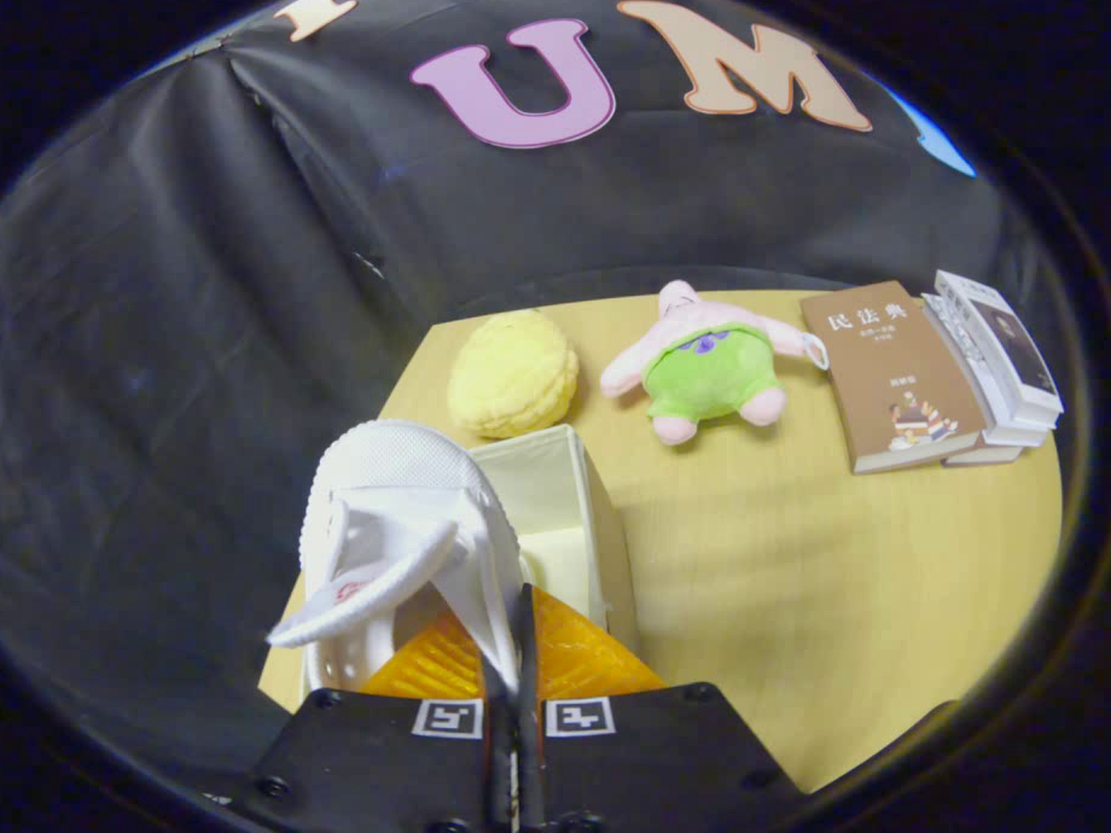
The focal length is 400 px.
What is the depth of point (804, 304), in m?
0.396
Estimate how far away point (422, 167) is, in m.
0.563
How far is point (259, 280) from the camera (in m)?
0.587
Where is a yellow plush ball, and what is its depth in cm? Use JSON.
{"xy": [518, 365], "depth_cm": 41.5}
